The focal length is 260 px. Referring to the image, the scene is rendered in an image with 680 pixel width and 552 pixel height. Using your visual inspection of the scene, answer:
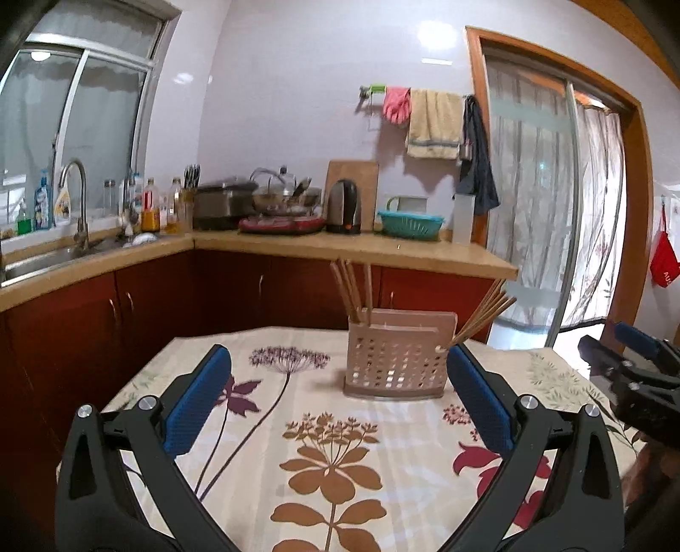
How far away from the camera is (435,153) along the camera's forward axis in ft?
3.431

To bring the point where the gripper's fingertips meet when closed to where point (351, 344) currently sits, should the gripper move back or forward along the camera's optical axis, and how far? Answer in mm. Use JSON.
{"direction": "forward", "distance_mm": 268}

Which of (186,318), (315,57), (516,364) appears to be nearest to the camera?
(516,364)

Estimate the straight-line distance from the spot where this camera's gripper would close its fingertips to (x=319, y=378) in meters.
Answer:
0.381

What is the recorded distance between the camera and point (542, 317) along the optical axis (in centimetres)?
130.5

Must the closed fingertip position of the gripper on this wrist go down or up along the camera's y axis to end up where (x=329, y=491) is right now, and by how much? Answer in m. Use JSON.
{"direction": "down", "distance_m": 0.229}

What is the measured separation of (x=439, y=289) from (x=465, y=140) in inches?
30.35

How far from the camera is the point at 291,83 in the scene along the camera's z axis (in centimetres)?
120.0

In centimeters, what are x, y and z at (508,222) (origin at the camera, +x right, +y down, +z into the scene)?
(99.2, -30.6, 128.9)

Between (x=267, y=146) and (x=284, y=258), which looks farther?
(x=267, y=146)

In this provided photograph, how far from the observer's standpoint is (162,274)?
770 mm

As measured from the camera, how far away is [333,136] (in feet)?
4.040

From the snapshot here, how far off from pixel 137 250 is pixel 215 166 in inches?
39.74

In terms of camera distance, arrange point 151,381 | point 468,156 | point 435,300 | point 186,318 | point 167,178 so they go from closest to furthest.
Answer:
point 151,381
point 435,300
point 186,318
point 468,156
point 167,178

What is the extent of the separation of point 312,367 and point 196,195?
38.12 inches

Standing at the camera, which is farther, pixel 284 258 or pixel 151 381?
pixel 284 258

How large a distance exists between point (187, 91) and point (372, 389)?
190.2 cm

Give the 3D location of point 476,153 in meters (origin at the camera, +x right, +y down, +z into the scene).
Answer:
(0.627, -0.552, 0.990)

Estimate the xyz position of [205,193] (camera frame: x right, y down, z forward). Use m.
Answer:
(-0.600, -0.362, 1.024)

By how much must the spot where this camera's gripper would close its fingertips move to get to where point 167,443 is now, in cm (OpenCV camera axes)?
(-5.2, 1.6, -7.7)

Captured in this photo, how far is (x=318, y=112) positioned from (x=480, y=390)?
146.5 centimetres

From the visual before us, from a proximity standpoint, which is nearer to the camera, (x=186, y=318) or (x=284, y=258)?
(x=284, y=258)

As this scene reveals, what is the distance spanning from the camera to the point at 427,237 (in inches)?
40.24

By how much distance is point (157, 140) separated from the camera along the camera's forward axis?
110.0cm

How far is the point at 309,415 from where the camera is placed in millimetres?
373

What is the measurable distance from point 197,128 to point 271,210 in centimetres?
106.8

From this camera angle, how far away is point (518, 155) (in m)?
1.183
